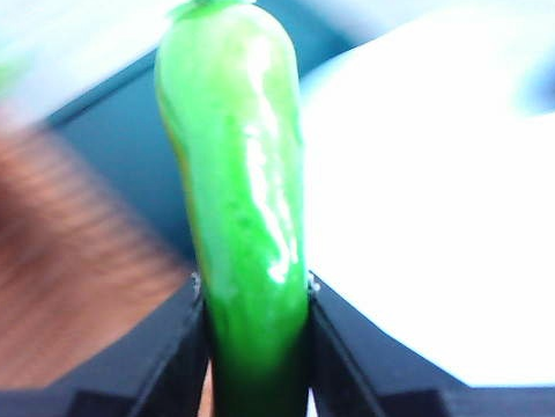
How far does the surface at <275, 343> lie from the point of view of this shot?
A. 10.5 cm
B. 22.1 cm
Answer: A.
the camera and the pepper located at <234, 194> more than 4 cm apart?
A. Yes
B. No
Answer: A.
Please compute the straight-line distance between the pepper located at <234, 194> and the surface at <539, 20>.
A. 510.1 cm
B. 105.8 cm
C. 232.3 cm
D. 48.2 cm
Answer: D.
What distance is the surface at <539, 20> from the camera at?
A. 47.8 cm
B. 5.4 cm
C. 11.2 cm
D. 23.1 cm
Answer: A.
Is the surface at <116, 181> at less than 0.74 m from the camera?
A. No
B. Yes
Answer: B.
